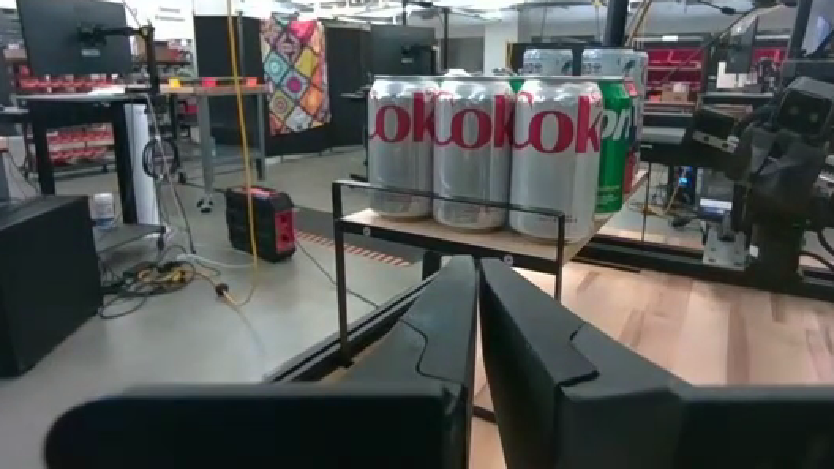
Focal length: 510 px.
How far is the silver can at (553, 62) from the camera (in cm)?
57.2
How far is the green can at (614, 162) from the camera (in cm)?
44.5
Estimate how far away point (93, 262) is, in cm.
232.3
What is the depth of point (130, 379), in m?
1.871
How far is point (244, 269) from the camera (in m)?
2.904
